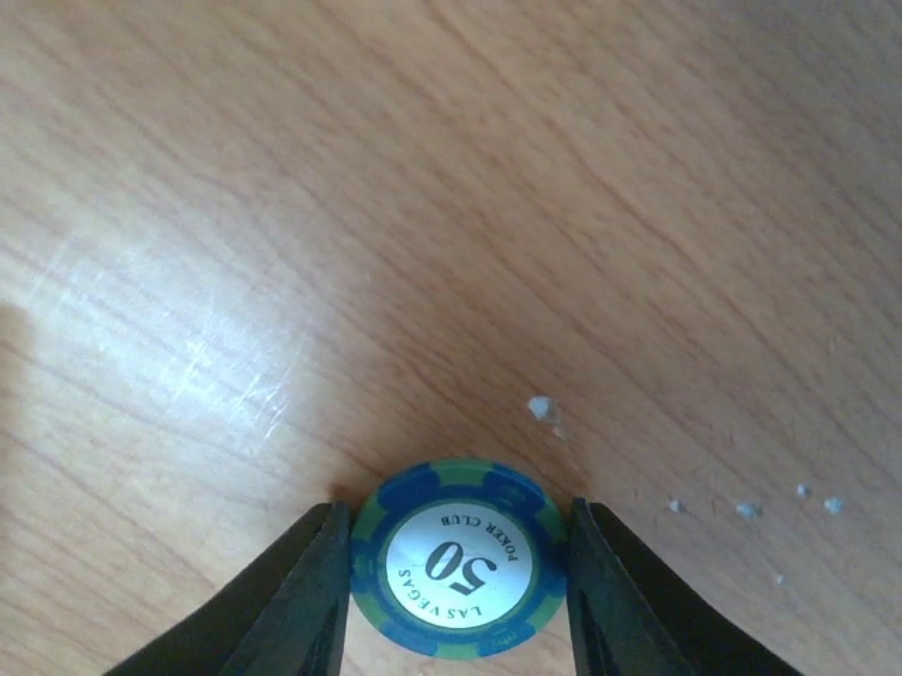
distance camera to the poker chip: 9.1 cm
